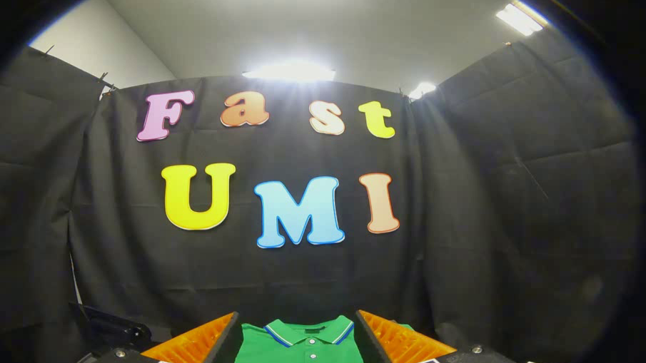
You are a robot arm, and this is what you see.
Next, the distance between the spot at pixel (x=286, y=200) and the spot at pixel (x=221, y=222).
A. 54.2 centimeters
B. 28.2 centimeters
B

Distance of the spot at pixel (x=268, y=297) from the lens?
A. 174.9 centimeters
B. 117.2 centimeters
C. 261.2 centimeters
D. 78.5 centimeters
D

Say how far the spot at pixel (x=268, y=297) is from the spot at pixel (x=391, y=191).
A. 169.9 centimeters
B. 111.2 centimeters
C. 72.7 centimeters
C

